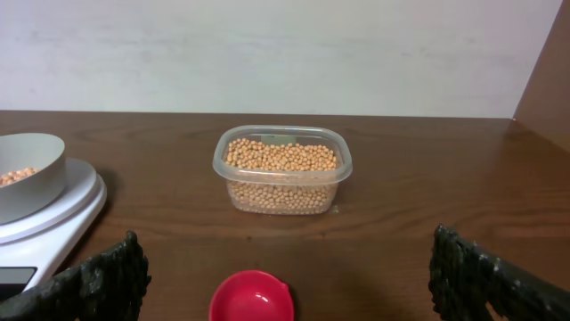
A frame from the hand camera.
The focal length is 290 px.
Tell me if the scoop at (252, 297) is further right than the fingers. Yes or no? no
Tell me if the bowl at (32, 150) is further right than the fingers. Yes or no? no
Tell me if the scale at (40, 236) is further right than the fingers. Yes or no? no
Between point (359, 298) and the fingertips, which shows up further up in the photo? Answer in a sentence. In the photo, the fingertips appear further up.
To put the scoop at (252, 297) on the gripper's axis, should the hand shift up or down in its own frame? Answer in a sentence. To aim directly at the scoop at (252, 297), the end effector must shift, in its own frame, down.
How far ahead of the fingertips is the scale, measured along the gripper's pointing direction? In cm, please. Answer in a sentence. Along the tool axis, the scale sits beyond the tool tip by 15.0 centimeters.
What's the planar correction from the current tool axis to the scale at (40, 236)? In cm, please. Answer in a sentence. To line the gripper up with the scale at (40, 236) in its own frame, it should move 23.8 centimeters left and 11.5 centimeters down.
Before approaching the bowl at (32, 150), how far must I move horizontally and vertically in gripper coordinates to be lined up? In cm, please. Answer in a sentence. The sideways and vertical offset from the gripper's axis to the bowl at (32, 150) is 29.0 centimeters left and 5.7 centimeters down.
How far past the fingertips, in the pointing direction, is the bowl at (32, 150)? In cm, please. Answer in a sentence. Counting only the direction the gripper points, the bowl at (32, 150) is ahead of the jaw tips by 23.1 centimeters.
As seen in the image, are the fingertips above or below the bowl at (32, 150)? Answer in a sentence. In the image, the fingertips are below the bowl at (32, 150).
